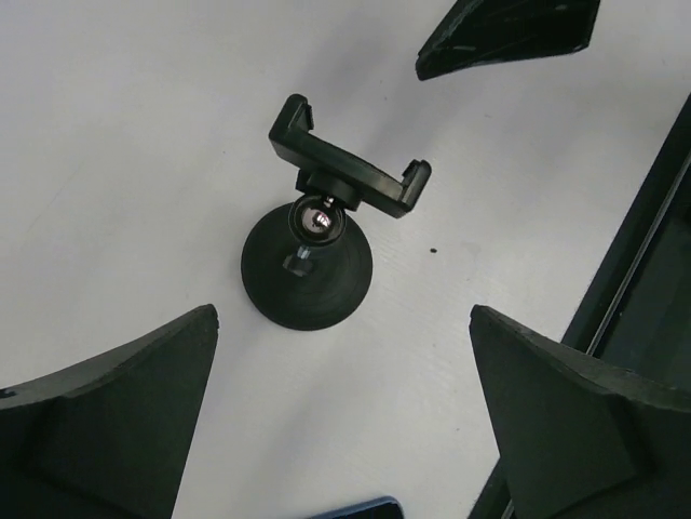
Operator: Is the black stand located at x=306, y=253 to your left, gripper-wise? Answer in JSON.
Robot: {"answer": true}
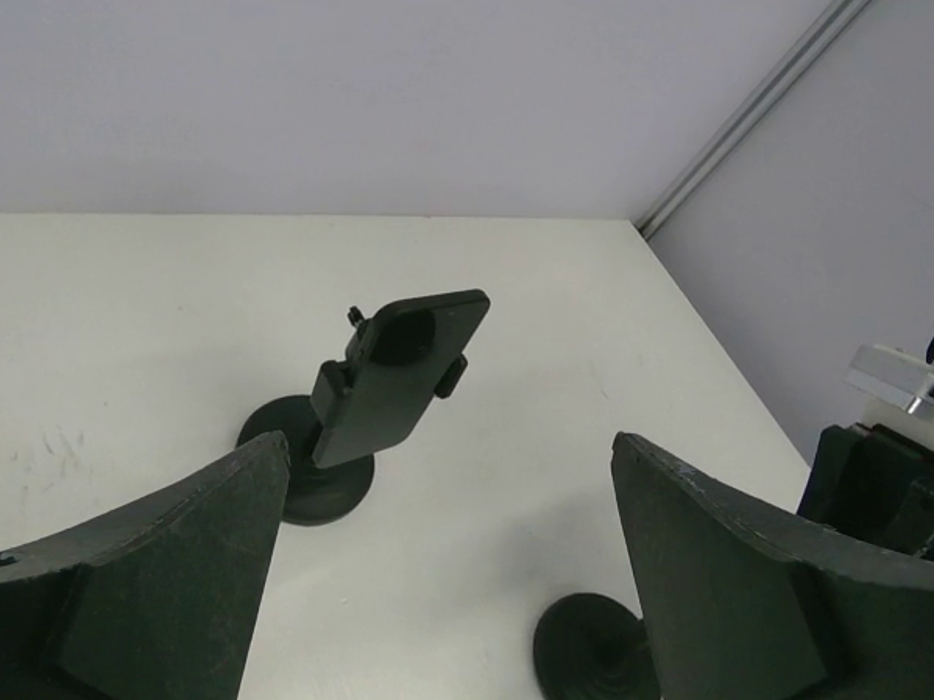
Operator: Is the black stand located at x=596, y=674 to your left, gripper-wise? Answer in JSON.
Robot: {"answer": false}
